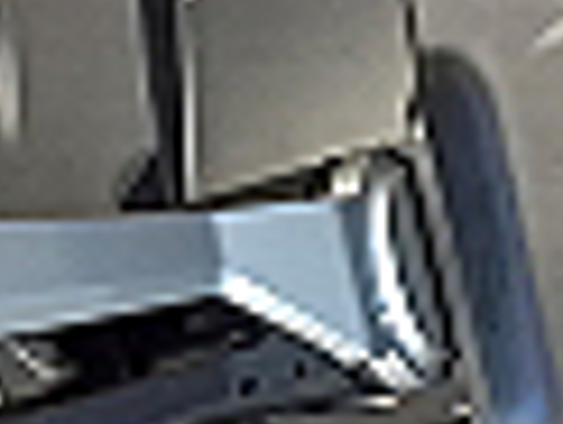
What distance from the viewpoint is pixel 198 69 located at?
0.601 m

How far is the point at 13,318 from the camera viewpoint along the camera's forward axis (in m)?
0.246

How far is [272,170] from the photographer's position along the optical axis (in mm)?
548

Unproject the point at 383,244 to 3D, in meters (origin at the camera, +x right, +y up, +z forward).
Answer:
(0.046, -0.014, 0.369)

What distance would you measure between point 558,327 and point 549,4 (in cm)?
16.6

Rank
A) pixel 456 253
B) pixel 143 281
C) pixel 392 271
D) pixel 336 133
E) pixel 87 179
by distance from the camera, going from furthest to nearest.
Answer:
pixel 87 179 → pixel 336 133 → pixel 456 253 → pixel 392 271 → pixel 143 281

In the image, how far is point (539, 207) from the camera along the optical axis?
1.339 ft

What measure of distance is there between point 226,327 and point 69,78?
1.049 feet

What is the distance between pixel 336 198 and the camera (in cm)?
37.3

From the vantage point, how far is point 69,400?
27.8cm

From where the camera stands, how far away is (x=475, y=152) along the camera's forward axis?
1.364 feet

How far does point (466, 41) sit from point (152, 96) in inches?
8.99

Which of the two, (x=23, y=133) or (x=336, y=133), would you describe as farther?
(x=23, y=133)

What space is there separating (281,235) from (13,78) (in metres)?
0.383

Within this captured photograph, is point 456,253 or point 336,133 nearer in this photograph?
point 456,253

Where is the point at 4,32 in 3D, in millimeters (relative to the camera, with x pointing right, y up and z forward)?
(-205, 135, 656)

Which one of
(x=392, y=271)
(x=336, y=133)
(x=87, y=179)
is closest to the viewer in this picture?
(x=392, y=271)

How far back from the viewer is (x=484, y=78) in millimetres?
433

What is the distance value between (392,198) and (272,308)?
0.090 metres

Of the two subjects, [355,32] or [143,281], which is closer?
[143,281]

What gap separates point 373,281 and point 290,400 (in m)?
0.063

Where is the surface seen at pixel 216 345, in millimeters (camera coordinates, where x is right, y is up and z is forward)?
(-26, -57, 354)

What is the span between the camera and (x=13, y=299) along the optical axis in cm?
24.7
